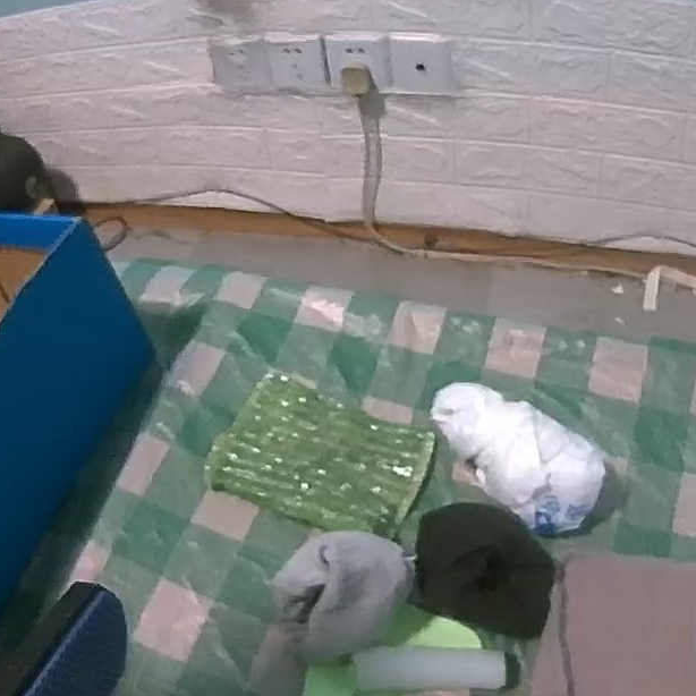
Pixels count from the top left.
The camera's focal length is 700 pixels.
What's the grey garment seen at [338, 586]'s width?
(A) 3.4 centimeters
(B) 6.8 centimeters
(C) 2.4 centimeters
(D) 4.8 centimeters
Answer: (D) 4.8 centimeters
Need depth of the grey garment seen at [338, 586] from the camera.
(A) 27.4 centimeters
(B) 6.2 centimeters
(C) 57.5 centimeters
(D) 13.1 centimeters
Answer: (A) 27.4 centimeters
